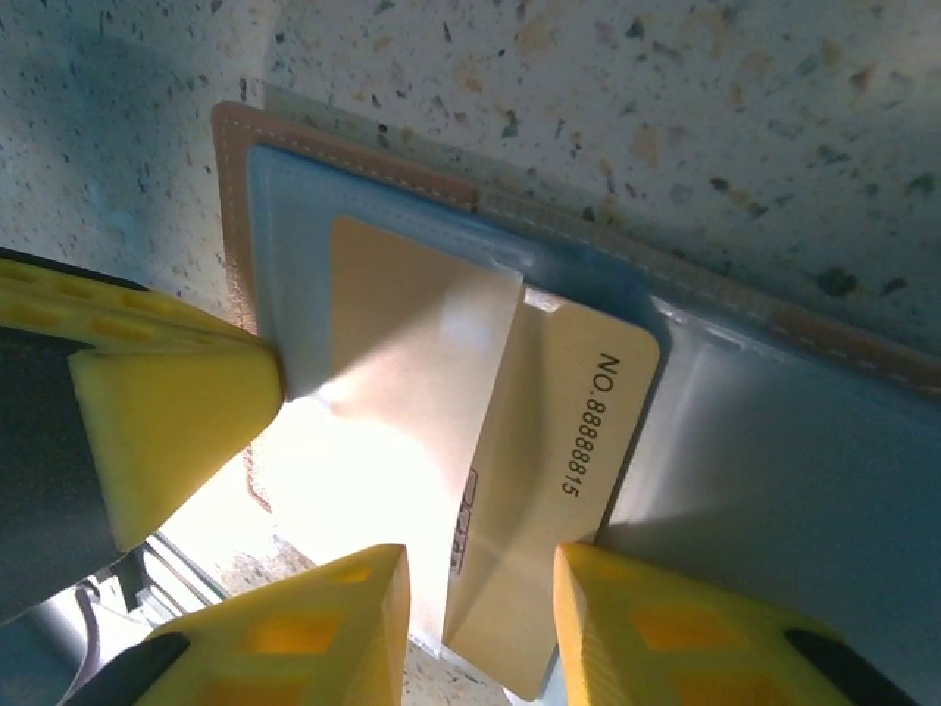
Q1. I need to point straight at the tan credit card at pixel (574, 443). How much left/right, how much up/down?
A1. Right 0.5 inches and up 1.0 inches

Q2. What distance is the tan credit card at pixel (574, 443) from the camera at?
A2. 3.2 inches

